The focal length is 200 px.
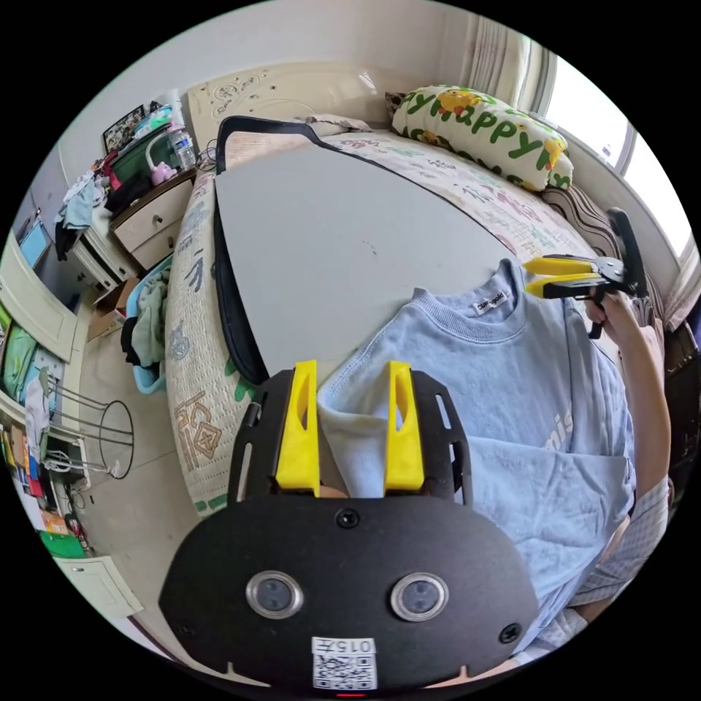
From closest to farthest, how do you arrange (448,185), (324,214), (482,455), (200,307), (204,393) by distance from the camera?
(482,455) < (204,393) < (200,307) < (324,214) < (448,185)

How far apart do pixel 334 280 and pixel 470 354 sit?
0.611 feet

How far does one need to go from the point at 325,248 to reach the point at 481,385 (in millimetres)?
274

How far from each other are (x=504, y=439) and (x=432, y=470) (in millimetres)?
174

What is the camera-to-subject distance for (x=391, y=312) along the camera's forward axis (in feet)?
0.75

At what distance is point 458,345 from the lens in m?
0.21

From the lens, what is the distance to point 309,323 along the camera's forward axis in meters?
0.22

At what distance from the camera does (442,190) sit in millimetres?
427

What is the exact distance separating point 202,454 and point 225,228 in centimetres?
40.0

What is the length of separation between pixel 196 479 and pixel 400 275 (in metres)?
0.37

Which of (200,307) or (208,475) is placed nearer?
(208,475)

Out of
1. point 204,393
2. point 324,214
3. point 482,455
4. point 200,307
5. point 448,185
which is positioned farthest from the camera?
point 448,185

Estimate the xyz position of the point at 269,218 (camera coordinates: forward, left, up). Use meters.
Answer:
(0.319, 0.160, 0.265)

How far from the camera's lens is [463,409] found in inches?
7.13

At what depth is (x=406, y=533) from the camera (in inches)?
1.60

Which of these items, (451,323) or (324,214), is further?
(324,214)

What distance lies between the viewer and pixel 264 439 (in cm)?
7.2

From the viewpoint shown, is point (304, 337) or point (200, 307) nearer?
point (304, 337)

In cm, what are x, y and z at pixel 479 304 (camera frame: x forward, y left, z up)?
(23.3, -16.6, 6.8)

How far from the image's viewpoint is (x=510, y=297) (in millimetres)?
234

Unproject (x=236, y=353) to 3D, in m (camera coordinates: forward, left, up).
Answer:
(0.215, 0.134, 0.004)

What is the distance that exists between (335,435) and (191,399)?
19.2 cm

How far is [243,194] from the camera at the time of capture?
38.5cm
